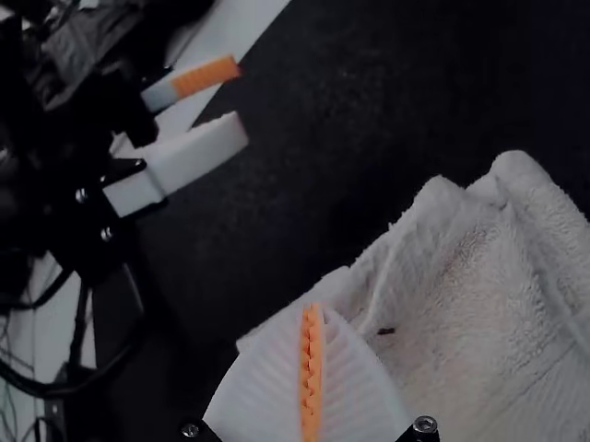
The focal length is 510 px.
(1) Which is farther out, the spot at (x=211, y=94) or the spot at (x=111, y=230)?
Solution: the spot at (x=211, y=94)
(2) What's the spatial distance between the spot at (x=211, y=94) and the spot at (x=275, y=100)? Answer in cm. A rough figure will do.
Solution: 11 cm
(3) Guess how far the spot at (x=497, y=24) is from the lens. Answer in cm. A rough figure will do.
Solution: 21 cm
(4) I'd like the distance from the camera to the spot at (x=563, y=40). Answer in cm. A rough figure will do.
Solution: 18 cm
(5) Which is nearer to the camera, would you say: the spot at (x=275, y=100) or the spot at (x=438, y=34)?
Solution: the spot at (x=438, y=34)
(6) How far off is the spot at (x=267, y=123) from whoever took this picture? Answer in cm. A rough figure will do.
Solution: 34 cm
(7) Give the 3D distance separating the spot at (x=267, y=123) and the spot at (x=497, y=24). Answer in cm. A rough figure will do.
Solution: 18 cm
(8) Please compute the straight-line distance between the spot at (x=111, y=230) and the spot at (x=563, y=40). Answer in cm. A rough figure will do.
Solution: 21 cm
